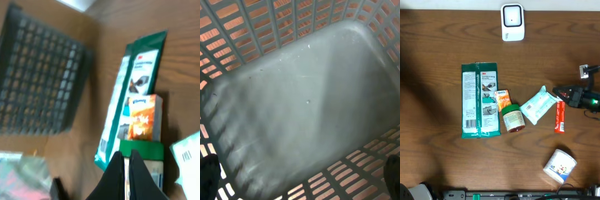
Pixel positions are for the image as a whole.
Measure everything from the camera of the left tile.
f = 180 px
- Is it the case that point (88, 175) is closer to the camera than point (100, 51)? Return a boolean.
- True
- Report the depth value at point (135, 121). Give it in cm. A rough figure will do. Write numbers in words.
- Twenty-eight centimetres.
- I wonder if point (166, 123) is further away from the camera than point (37, 8). Return a boolean.
- False
